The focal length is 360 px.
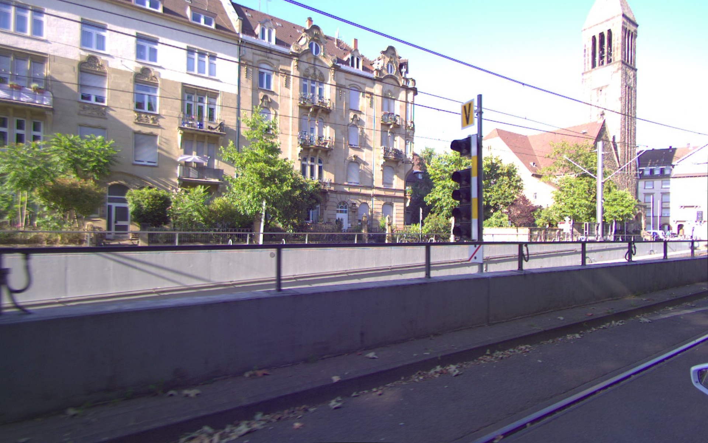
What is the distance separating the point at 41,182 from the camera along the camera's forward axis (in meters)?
18.2

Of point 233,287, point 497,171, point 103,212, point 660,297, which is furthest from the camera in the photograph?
point 497,171

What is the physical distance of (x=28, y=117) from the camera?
74.3ft

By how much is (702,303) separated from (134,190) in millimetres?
26717

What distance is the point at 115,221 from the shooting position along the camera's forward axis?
25.4 meters

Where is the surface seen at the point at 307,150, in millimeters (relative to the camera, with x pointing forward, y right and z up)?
(32774, -4464, 6426)

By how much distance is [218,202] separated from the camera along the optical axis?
2353 centimetres

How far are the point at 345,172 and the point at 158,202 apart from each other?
17387mm

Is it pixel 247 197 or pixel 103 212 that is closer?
pixel 247 197

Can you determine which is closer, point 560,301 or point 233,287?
point 560,301

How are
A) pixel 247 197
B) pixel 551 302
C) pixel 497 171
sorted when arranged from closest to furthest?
pixel 551 302, pixel 247 197, pixel 497 171

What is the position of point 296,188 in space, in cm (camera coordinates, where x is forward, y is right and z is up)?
(2231, -371, 212)

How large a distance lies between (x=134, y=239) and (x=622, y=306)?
91.8 feet

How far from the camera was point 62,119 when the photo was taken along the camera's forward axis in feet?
77.2

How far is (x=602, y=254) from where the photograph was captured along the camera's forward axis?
944 inches

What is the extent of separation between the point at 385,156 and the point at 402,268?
78.6ft

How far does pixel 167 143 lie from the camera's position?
2689cm

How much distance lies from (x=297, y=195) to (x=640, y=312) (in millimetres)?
21962

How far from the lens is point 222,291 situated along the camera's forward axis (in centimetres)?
1078

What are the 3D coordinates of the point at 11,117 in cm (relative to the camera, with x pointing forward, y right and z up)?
(2227, -2120, 625)

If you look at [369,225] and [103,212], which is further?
[369,225]

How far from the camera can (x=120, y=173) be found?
2539 cm

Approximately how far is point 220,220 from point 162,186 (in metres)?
6.44
